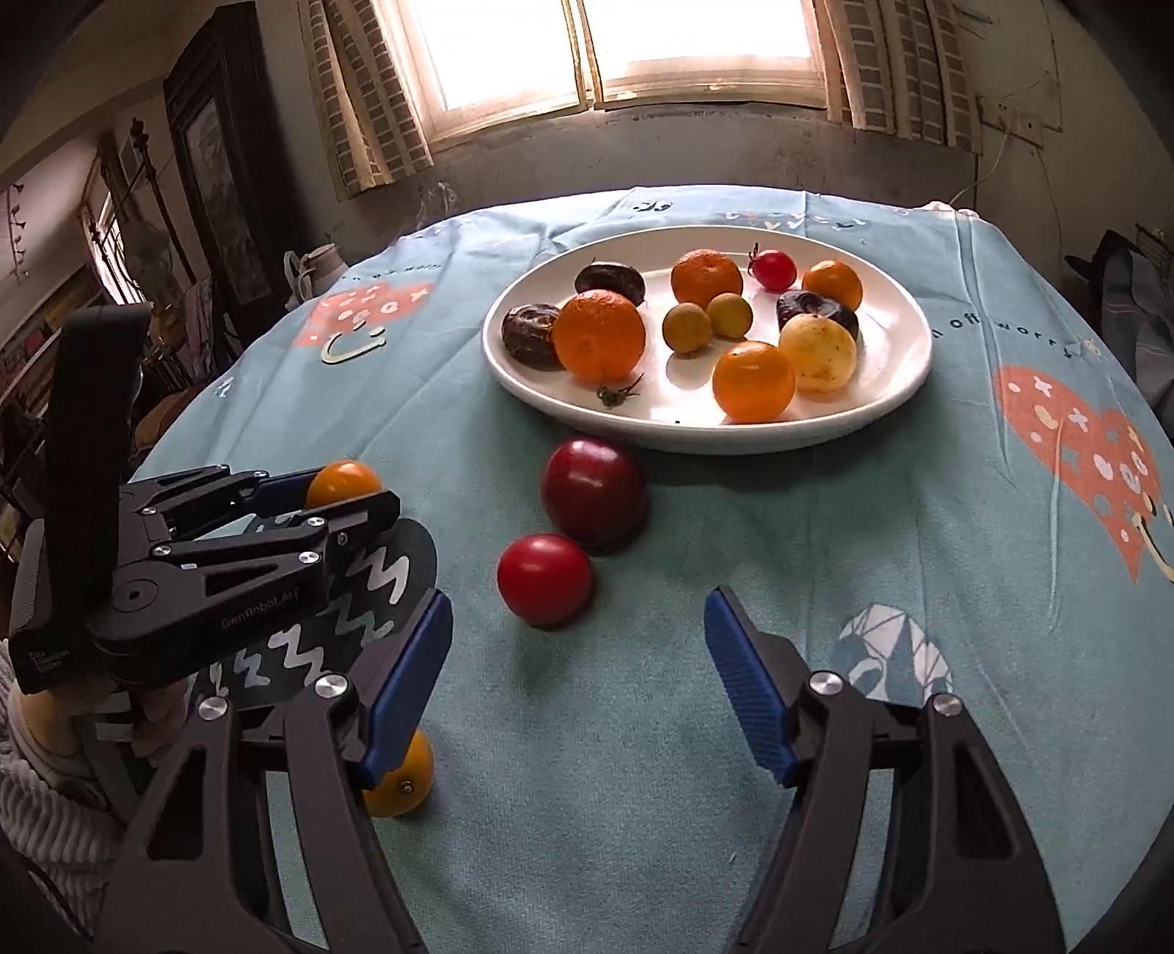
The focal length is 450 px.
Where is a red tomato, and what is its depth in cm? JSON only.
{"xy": [544, 574], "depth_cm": 14.1}
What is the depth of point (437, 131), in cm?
98.9
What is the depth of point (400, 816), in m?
0.106
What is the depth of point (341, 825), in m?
0.041
